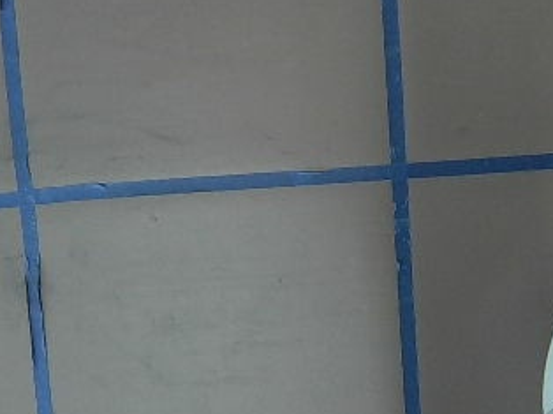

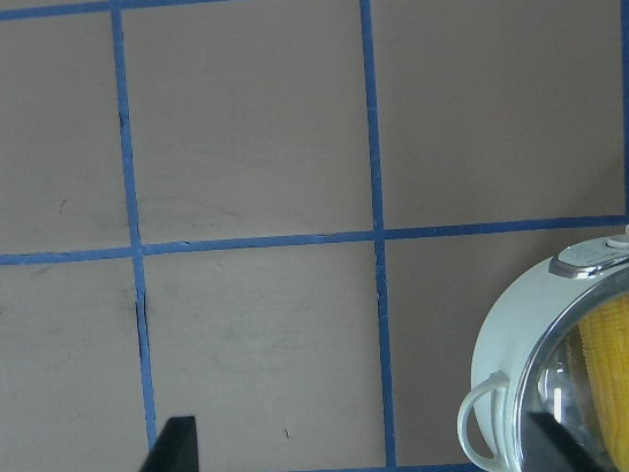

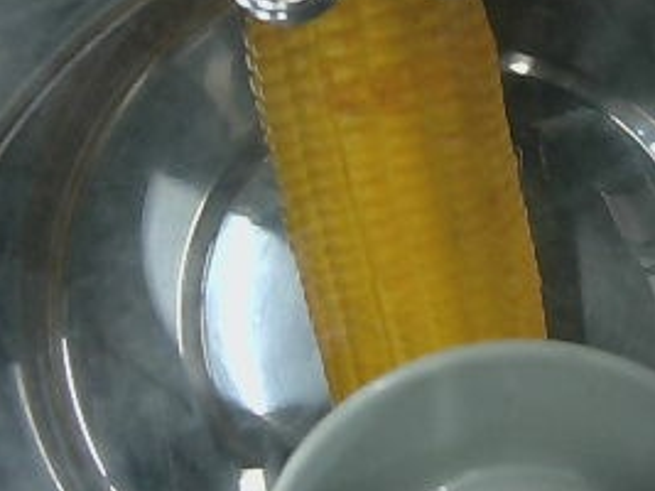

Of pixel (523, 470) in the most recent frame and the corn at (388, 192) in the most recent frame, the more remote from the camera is the corn at (388, 192) in the most recent frame.
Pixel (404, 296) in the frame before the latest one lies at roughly 0.522 m from the camera.
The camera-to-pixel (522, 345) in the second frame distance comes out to 0.403 m.
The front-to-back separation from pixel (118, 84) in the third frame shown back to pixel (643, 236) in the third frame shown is 0.060 m.
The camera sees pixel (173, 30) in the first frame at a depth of 0.508 m.
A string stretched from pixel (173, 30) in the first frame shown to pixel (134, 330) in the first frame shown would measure 0.195 m.
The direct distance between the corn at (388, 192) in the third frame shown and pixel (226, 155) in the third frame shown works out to 0.057 m.
